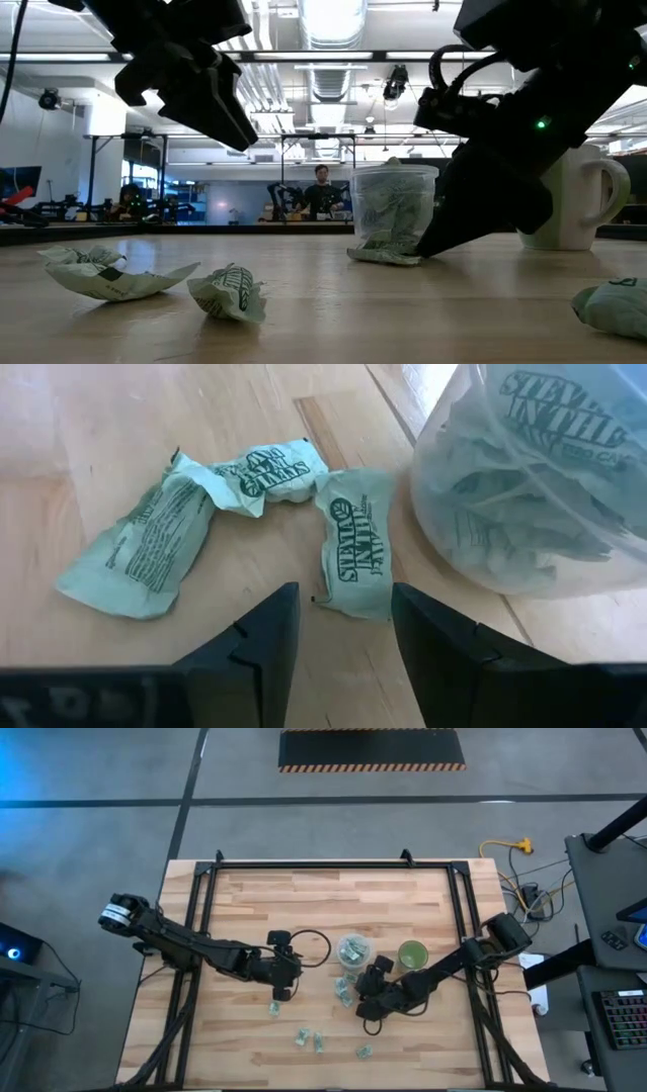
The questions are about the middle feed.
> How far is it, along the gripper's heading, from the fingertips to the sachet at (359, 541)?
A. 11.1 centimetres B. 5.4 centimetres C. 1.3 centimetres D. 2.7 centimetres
C.
